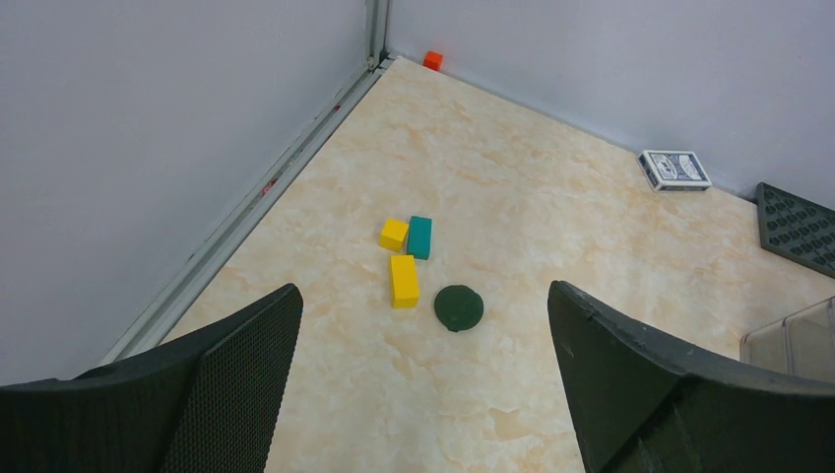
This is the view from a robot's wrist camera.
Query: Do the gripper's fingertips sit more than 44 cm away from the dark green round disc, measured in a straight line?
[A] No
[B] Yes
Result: A
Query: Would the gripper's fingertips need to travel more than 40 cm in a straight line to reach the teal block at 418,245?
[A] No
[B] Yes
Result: A
